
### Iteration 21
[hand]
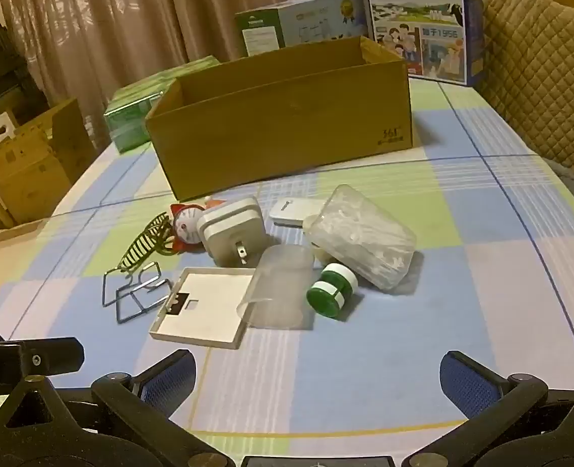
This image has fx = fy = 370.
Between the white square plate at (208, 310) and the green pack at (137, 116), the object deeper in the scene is the green pack.
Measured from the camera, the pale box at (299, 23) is 63.5 cm away.
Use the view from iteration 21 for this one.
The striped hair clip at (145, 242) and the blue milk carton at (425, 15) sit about 65.6 cm from each other.

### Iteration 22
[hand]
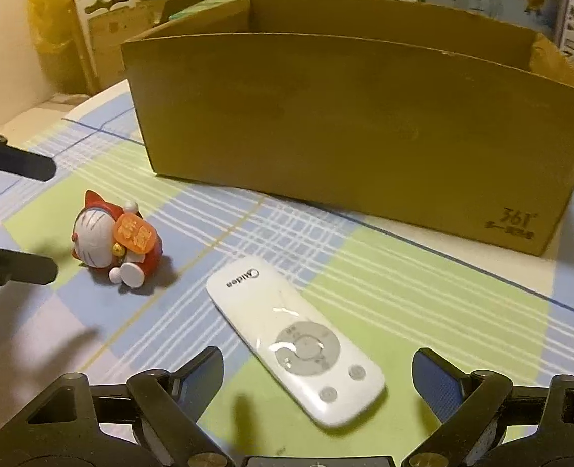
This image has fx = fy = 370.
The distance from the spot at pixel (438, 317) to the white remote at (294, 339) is 8.8 cm.
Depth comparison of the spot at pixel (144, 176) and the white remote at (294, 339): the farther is the spot at pixel (144, 176).
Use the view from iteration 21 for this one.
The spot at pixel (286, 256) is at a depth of 37.1 cm.
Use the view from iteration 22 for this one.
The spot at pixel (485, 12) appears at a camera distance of 37.9 cm.
